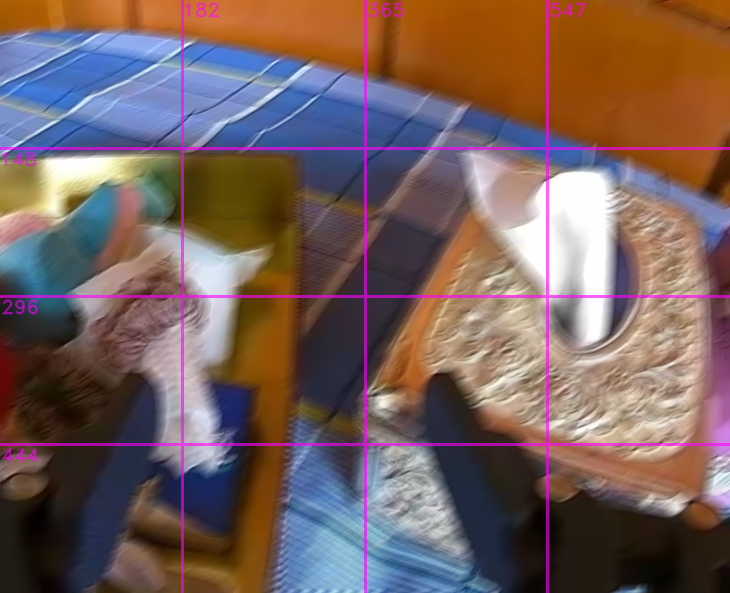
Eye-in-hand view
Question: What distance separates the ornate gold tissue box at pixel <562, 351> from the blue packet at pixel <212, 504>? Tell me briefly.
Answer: Close to 5.4 inches.

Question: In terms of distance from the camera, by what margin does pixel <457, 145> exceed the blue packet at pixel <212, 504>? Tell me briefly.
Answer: by 10.2 inches

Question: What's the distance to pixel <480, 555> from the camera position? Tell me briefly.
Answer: Approximately 3.1 inches.

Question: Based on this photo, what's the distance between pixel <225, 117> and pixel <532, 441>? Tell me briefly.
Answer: Close to 16.1 inches.

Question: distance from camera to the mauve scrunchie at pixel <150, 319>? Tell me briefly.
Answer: Around 7.8 inches.

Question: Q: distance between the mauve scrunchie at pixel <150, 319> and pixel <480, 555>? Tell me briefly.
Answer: I get 6.3 inches.

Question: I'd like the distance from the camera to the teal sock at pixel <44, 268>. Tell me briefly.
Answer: Close to 8.5 inches.

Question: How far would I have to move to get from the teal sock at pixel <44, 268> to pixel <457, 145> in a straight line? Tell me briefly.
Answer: It's about 13.7 inches.

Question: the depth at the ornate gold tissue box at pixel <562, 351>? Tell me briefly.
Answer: It's roughly 6.4 inches from the lens.

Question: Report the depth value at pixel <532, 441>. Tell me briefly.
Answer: Maybe 5.6 inches.

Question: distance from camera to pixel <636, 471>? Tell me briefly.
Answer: Close to 5.3 inches.

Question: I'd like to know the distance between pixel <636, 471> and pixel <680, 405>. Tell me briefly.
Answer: I'd say 1.1 inches.

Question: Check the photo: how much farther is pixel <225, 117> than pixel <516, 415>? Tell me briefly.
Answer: Pixel <225, 117> sits 12.0 inches further back.

